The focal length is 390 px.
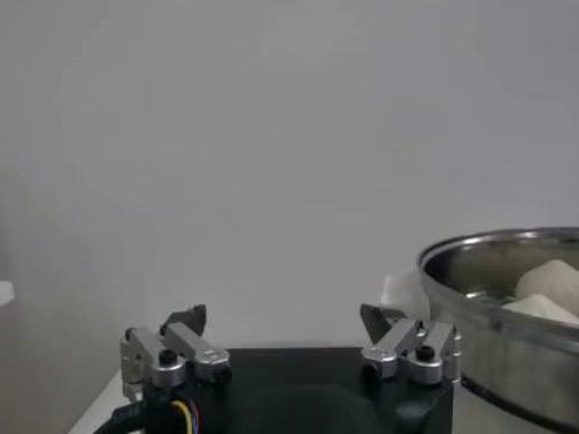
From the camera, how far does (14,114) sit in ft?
2.11

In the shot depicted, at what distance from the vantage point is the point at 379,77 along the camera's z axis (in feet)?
2.01

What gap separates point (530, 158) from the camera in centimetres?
62.8

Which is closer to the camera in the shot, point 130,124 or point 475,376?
point 475,376

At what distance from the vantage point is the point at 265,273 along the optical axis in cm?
67.6

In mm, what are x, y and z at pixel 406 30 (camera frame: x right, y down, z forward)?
(176, -283, 600)

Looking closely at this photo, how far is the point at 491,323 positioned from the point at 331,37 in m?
0.49

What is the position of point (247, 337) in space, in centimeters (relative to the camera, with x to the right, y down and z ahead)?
(-7.8, 22.0, 69.9)

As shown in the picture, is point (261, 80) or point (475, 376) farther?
point (261, 80)

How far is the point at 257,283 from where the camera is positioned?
68.0 centimetres

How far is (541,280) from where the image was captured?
1.353 ft

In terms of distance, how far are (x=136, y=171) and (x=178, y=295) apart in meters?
0.23

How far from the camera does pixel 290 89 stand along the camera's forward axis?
62.0cm

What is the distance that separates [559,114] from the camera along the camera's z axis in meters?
0.61

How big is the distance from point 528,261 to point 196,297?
1.664 feet

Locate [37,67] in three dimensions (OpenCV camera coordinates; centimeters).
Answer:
(-43.0, -25.3, 62.8)

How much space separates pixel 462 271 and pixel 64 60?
68.2 centimetres

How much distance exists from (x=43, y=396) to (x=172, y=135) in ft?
1.93

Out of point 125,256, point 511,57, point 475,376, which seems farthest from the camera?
point 125,256

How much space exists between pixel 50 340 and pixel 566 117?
3.185ft

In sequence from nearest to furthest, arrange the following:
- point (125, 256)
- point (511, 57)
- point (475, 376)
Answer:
point (475, 376), point (511, 57), point (125, 256)

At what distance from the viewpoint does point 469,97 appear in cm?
61.4
